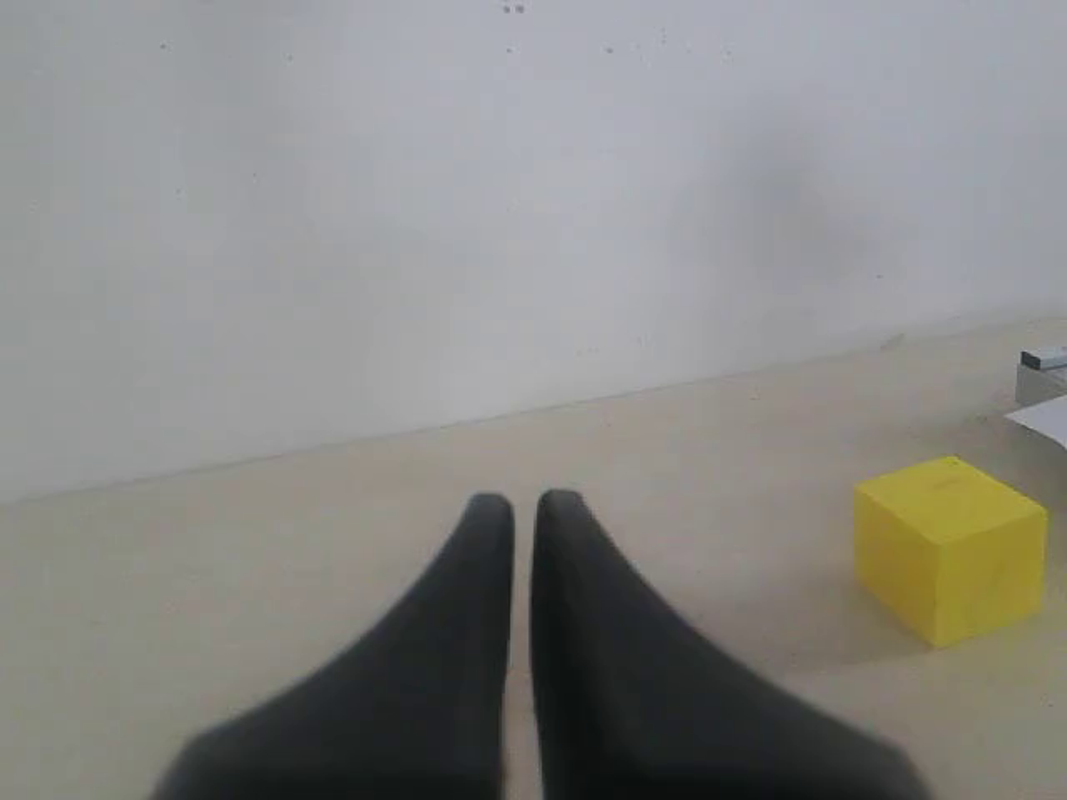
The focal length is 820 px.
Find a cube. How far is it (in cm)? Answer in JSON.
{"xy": [951, 547], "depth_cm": 37.3}
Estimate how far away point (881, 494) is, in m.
0.416
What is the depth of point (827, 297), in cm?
69.6
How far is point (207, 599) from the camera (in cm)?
51.0
